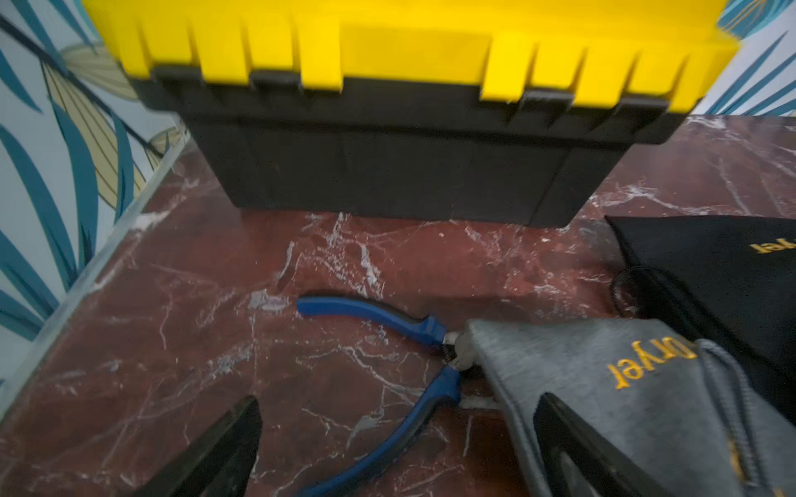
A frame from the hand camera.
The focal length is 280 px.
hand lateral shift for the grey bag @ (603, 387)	right 9.2 centimetres
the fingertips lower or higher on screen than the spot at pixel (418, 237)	lower
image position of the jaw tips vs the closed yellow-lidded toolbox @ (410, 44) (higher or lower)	lower
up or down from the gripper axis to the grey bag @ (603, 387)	down
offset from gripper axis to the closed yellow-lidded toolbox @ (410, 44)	right 0.7 centimetres; up 11.1 centimetres
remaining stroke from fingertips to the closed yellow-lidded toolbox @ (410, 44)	11.4 centimetres
